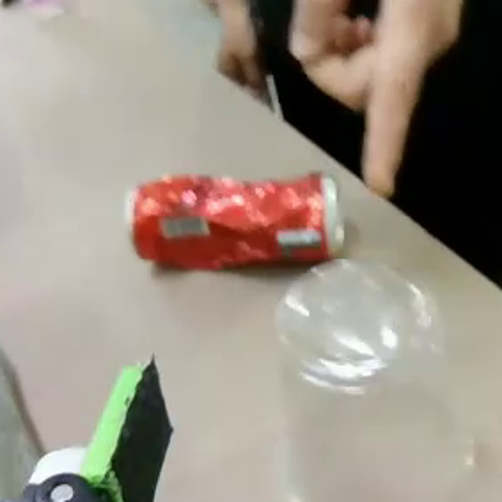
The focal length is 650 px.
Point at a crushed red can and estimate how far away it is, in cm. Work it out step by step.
Pixel: (190, 222)
Edge pixels: (130, 223), (341, 220)
Size in the image = sqrt((341 - 130)^2 + (223 - 220)^2) = 211 px
True size ≈ 12.5 cm
Depth = focal length * true size / size in the image = 650 * 12.5 / 211 = 38.5 cm
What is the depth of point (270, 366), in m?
0.339
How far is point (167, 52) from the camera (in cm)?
65.8
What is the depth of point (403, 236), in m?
0.396
